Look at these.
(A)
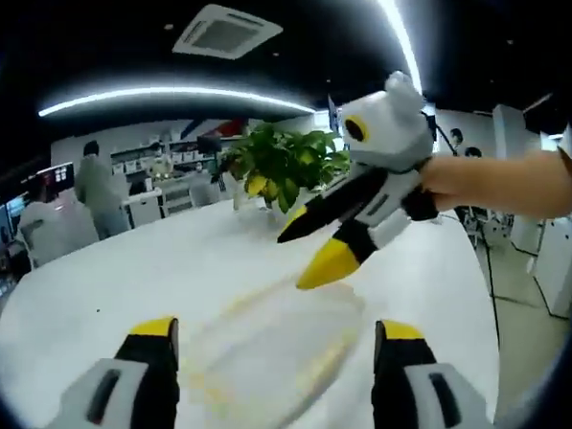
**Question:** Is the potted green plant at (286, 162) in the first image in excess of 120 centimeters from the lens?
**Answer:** Nope.

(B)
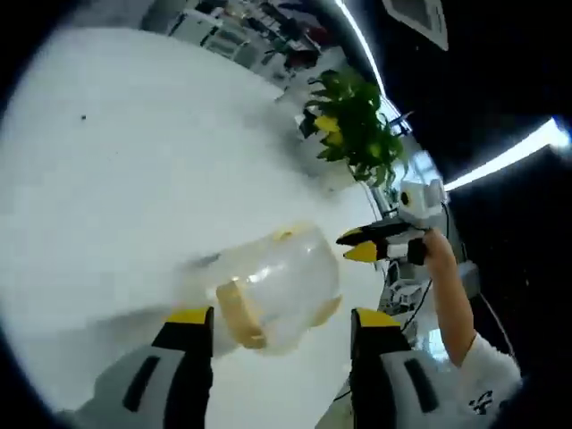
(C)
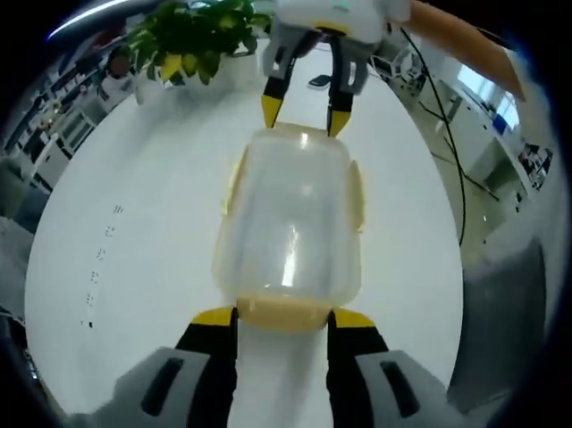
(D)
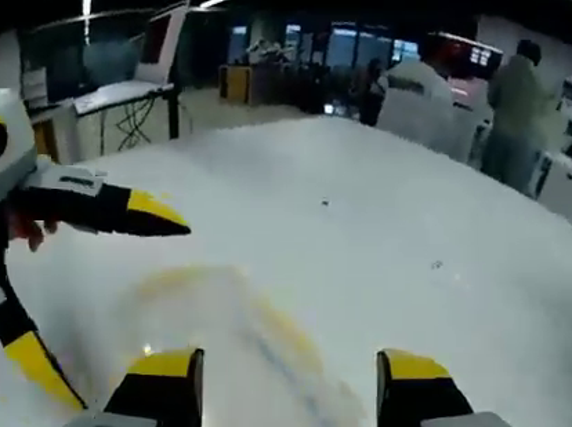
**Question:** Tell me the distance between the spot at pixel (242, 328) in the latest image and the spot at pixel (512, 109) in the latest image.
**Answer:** Around 234.2 centimeters, point to point.

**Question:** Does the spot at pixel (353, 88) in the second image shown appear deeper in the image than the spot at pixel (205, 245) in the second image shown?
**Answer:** Yep.

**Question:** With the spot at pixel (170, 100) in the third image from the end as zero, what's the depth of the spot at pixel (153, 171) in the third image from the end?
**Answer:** About -5.5 centimeters.

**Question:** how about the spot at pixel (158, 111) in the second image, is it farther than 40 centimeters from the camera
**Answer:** Nope.

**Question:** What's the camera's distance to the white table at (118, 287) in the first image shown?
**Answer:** Estimated at 30.8 centimeters.

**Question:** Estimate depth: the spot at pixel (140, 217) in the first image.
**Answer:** Its depth is about 216.9 centimeters.

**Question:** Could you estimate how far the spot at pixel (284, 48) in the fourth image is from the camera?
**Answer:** About 498.7 centimeters from the camera.

